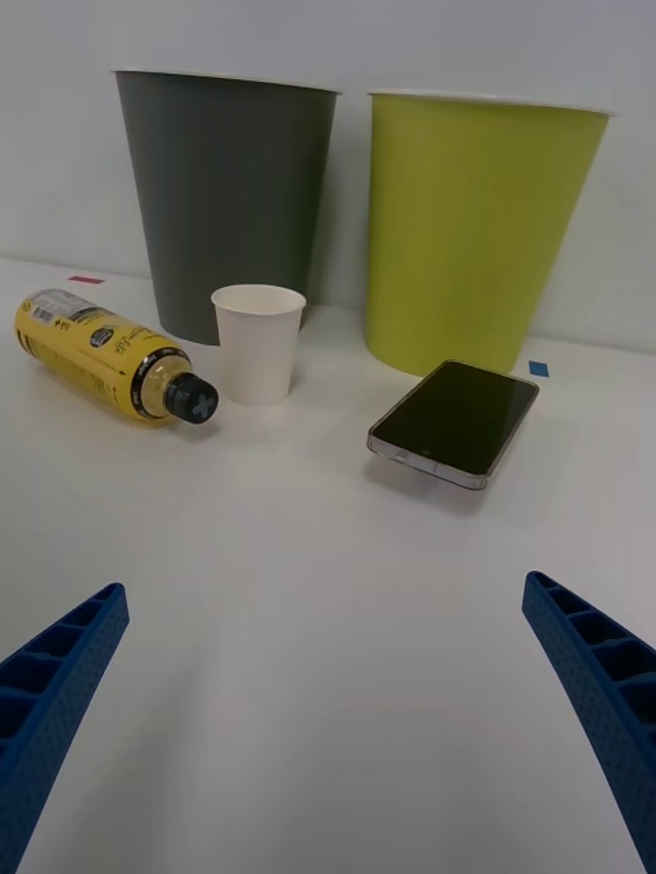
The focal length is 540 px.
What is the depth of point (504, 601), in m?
0.278
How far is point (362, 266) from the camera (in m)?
0.649
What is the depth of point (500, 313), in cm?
47.8
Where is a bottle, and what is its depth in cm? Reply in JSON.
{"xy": [104, 353], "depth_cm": 37.9}
